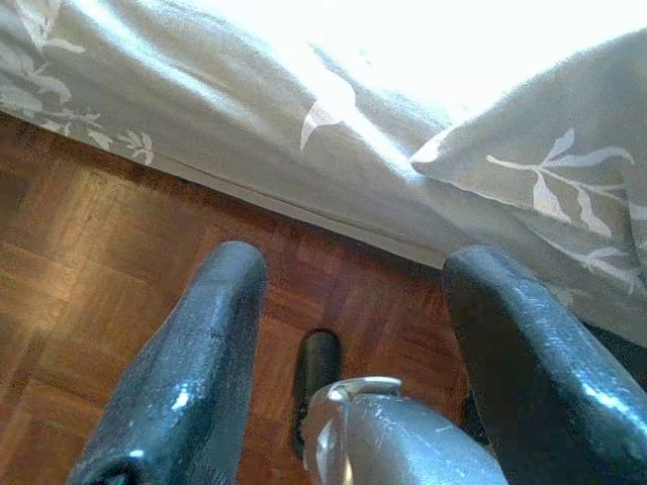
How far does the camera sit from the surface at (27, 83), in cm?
35.0 centimeters

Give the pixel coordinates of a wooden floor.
(122, 262)

